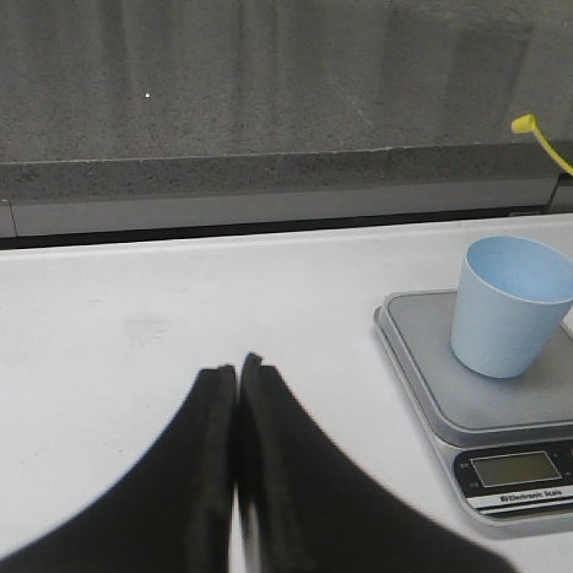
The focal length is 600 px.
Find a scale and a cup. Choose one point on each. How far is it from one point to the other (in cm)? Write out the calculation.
Scale: pixel (531, 447), depth ~ 41.0 cm
Cup: pixel (520, 285), depth ~ 43.8 cm
Offset across the image ~ 10.9 cm
Depth offset = 43.8 - 41.0 = 2.8 cm
Distance = sqrt(offset across the image**2 + depth offset**2) = sqrt(10.9**2 + 2.8**2) = 11.3 cm
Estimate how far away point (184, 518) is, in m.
0.067
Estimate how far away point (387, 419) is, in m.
0.450
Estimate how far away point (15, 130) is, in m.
0.601
